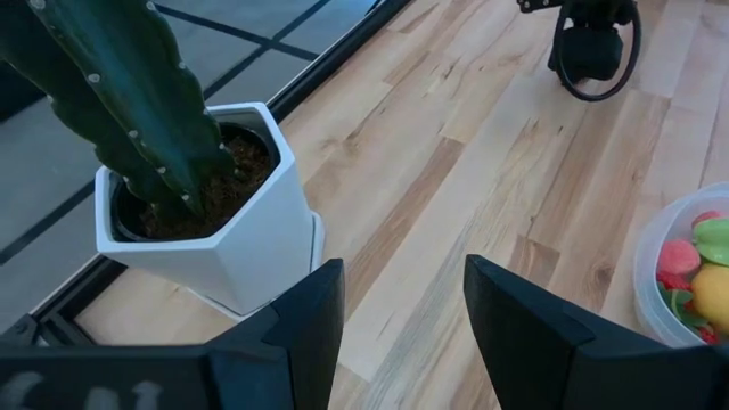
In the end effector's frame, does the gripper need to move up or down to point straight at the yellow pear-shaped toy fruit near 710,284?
down

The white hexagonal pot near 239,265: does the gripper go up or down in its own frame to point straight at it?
down

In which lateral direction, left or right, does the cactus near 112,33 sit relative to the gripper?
left

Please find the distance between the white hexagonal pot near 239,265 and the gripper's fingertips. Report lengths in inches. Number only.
6.5

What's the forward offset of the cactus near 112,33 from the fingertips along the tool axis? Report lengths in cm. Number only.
7.9

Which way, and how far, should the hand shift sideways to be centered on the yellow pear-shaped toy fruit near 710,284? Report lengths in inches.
right: 9.8

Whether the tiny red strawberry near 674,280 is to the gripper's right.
Yes

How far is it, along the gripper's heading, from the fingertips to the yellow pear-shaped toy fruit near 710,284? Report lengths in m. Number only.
0.145

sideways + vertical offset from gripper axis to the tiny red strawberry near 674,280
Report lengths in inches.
right: 9.0 / down: 3.7

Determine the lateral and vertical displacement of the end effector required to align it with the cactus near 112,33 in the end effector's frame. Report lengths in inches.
left: 4.8 / up: 2.9

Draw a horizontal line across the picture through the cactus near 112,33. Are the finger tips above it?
No

